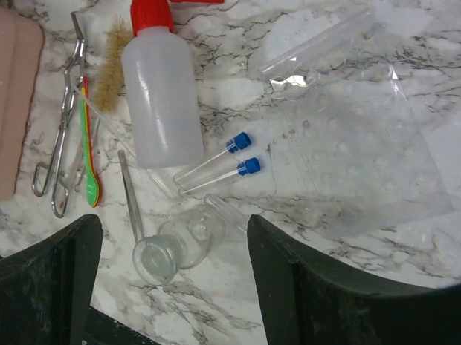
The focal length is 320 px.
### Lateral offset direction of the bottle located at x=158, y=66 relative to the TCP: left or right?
left

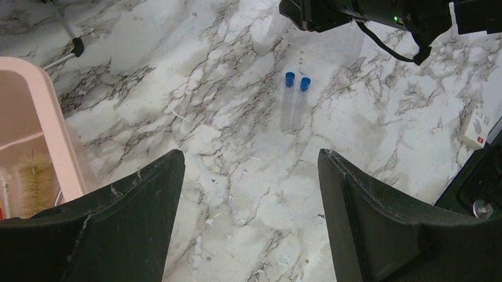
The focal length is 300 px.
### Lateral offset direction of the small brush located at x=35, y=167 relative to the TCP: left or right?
left

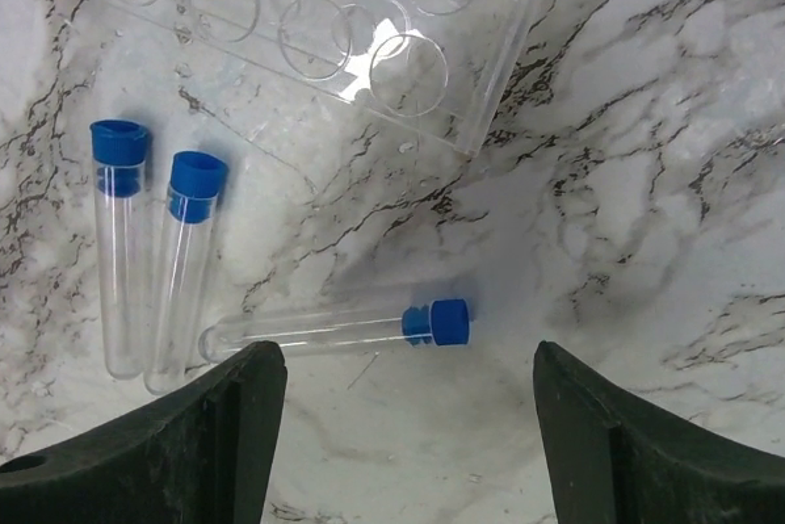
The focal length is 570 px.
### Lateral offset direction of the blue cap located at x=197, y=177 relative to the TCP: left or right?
left

